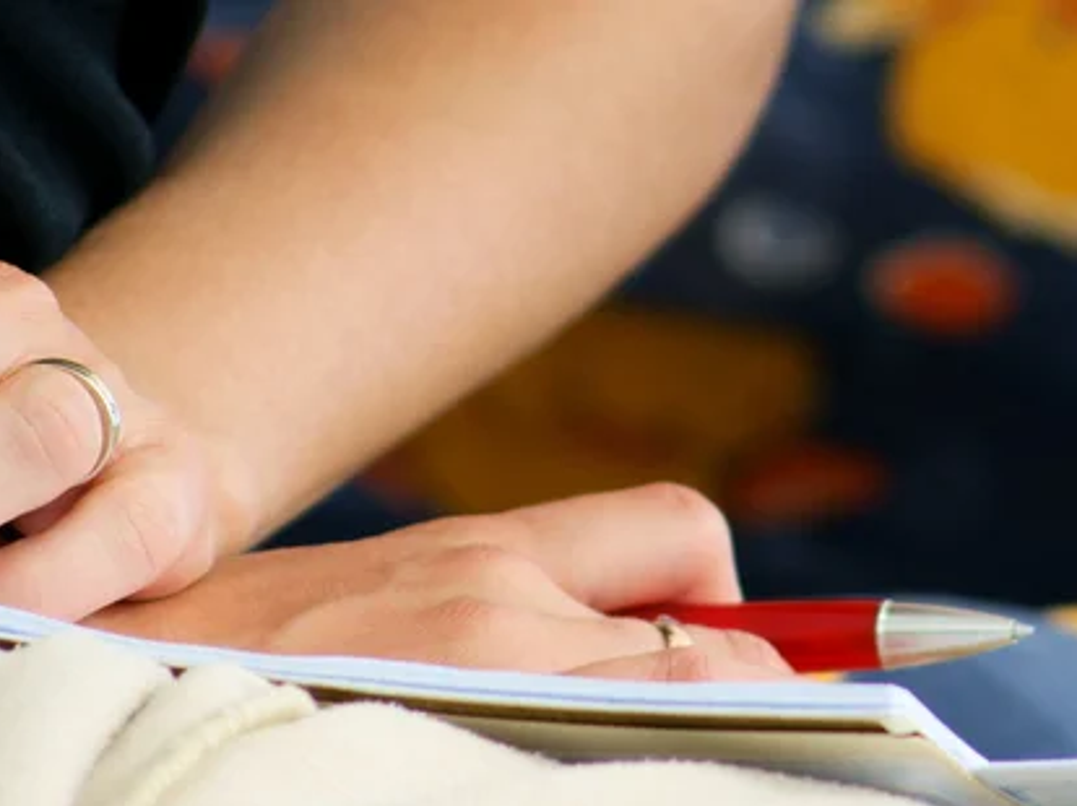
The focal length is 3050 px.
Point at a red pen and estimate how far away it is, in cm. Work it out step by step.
Position in the image: (851, 633)
Edge pixels: (633, 612), (1023, 638)
Apparent size = sqrt((1023 - 633)^2 + (638 - 612)^2) = 391 px
Real size: about 6.4 cm
Distance from the camera = focal length * real size / apparent size = 3050 * 6.4 / 391 = 49.9 cm
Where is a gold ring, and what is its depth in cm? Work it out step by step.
Position in the image: (100, 404)
Edge pixels: (63, 360), (113, 456)
Apparent size = sqrt((113 - 63)^2 + (456 - 360)^2) = 108 px
Real size: about 1.7 cm
Distance from the camera = focal length * real size / apparent size = 3050 * 1.7 / 108 = 48.0 cm
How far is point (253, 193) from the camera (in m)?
0.559
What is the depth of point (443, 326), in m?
0.576
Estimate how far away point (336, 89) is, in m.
0.575
